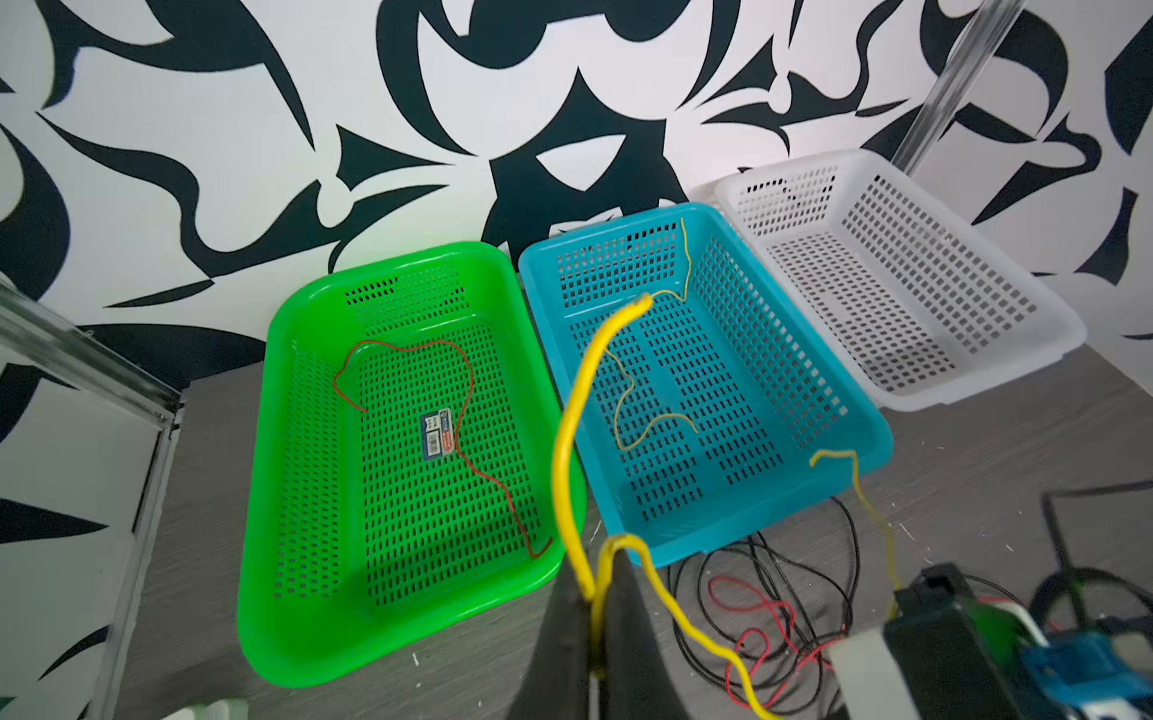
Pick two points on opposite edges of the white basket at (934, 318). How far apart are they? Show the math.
Real span ≈ 35.7 cm
Edge pixels: (812, 156), (997, 384)
Apparent span = √((997 − 812)² + (384 − 156)²) = 294 px
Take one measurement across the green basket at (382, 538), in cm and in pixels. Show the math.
Real span ≈ 37.0 cm
Edge pixels: (390, 260), (402, 646)
Apparent span = √((402 − 390)² + (646 − 260)²) = 386 px
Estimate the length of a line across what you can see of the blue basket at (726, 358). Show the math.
Real span ≈ 35.7 cm
Edge pixels: (645, 211), (766, 526)
Apparent span = √((766 − 645)² + (526 − 211)²) = 337 px
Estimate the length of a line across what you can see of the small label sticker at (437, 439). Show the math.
Real span ≈ 5.0 cm
Edge pixels: (434, 412), (440, 456)
Apparent span = √((440 − 434)² + (456 − 412)²) = 44 px
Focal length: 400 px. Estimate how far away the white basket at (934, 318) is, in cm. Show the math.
Distance from the camera = focal length × real span / apparent span = 400 × 35.7 / 294 = 48.6 cm
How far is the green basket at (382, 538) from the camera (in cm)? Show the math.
Distance from the camera = focal length × real span / apparent span = 400 × 37.0 / 386 = 38.3 cm
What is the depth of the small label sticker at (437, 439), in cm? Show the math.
Distance from the camera = focal length × real span / apparent span = 400 × 5.0 / 44 = 45.5 cm
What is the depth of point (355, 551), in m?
0.39
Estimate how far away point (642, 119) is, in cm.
50.2
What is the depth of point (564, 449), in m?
0.08
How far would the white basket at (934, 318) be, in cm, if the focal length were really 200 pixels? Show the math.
Distance from the camera = focal length × real span / apparent span = 200 × 35.7 / 294 = 24.3 cm
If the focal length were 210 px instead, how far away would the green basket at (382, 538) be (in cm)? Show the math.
Distance from the camera = focal length × real span / apparent span = 210 × 37.0 / 386 = 20.1 cm
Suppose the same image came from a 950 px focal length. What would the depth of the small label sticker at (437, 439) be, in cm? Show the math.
Distance from the camera = focal length × real span / apparent span = 950 × 5.0 / 44 = 108.0 cm
